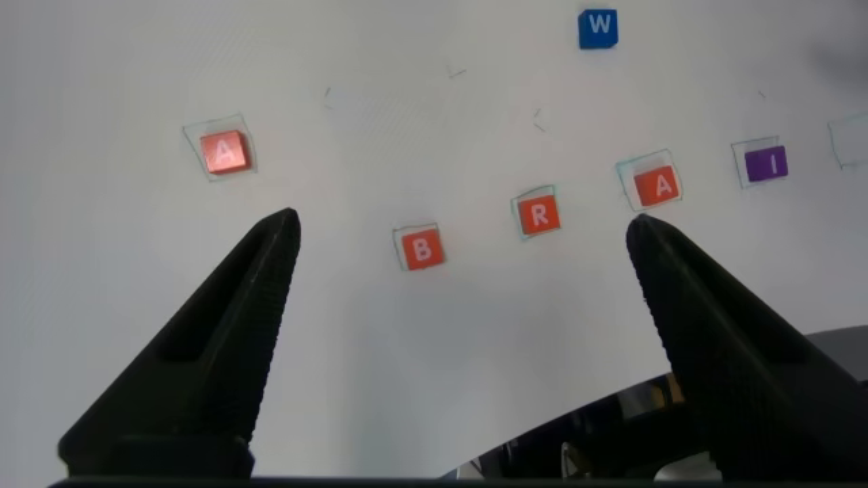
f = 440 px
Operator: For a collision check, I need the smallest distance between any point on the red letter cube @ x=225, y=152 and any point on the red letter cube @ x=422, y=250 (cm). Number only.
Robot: 13.5
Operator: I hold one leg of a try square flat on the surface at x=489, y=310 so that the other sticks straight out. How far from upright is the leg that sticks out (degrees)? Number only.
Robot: 0
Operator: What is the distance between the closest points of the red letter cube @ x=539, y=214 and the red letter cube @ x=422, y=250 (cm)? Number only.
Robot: 7.5
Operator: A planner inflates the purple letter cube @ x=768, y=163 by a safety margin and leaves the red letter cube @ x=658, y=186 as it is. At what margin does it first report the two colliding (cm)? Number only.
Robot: 8.6
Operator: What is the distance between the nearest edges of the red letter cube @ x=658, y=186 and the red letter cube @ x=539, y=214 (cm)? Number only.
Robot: 8.4
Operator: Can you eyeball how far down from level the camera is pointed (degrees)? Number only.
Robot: 81
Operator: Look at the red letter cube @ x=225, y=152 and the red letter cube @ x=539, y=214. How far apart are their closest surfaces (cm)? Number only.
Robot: 22.7
